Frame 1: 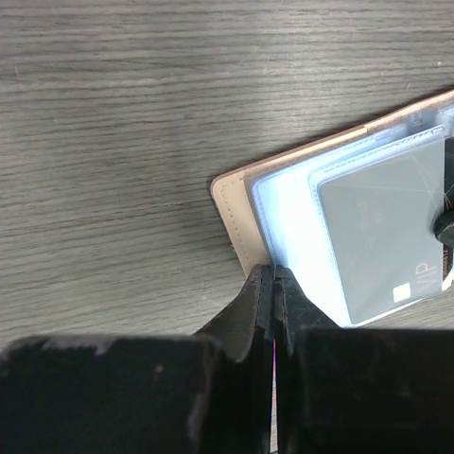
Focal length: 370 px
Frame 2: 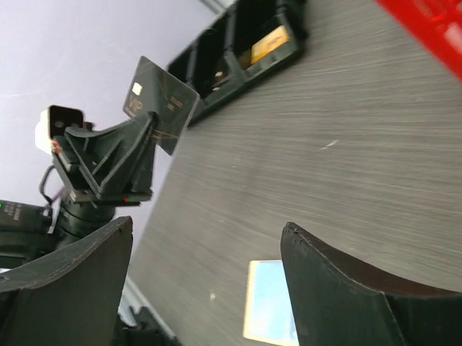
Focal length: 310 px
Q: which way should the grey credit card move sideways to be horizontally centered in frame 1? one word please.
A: Left.
